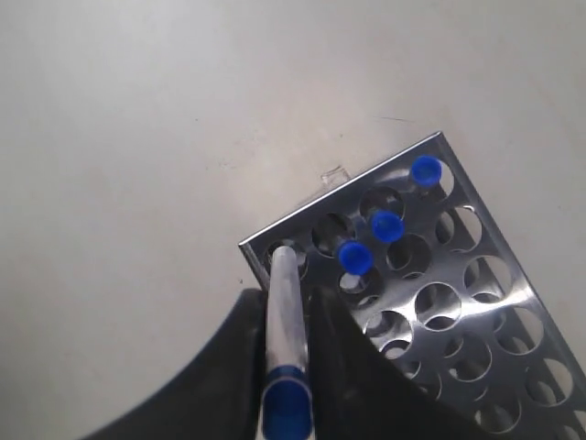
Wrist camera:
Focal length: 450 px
Operator: To slip past the blue cap at <426, 169> without contact, should the gripper travel along the right or left part of the frame?
Robot: Left.
Operator: Taking x to grow rightward, would the offset dx = x_object - x_centre for the blue cap at <426, 169> be positive or negative?
Robot: Positive.
